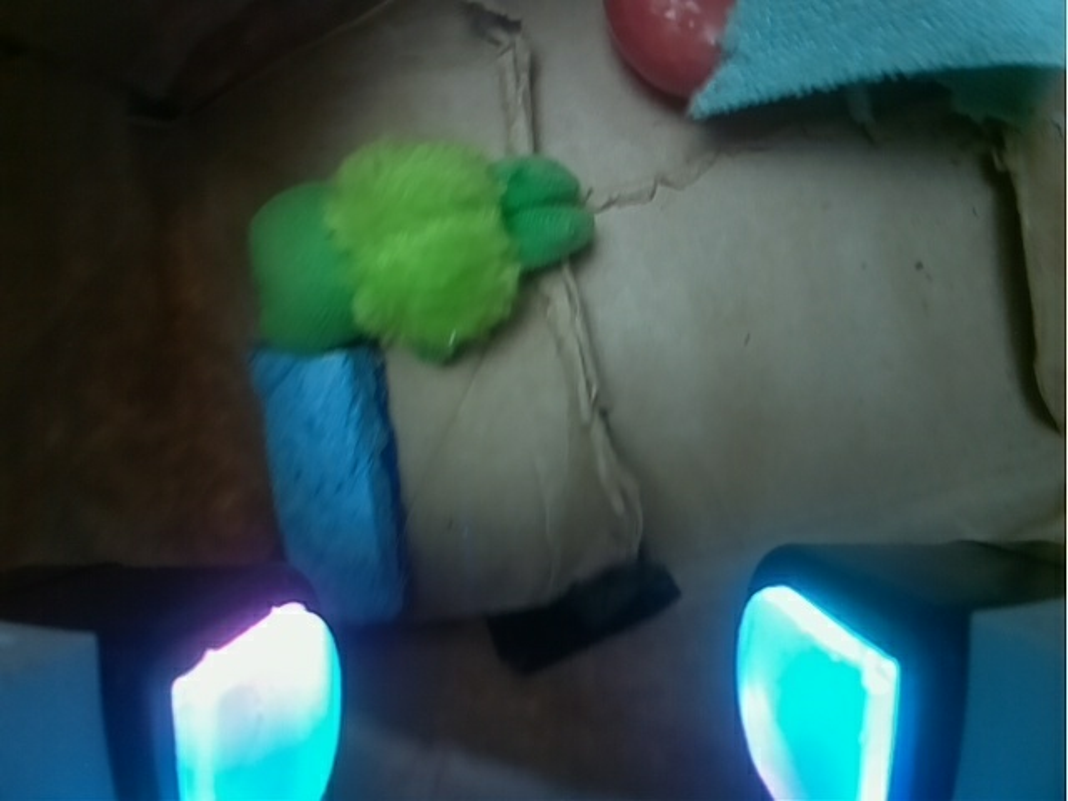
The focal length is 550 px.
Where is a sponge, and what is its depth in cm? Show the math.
Position in the image: (331, 483)
Endpoints: (316, 358), (356, 623)
Span in pixels = sqrt((356 - 316)^2 + (623 - 358)^2) = 268 px
Actual span ≈ 7.3 cm
Depth = focal length * actual span / span in pixels = 550 * 7.3 / 268 = 15.0 cm
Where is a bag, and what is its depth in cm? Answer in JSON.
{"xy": [801, 384], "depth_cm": 14.2}
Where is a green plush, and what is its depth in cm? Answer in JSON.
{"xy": [418, 249], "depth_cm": 11.6}
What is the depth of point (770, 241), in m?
0.142
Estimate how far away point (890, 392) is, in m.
0.137
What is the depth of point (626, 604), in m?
0.153
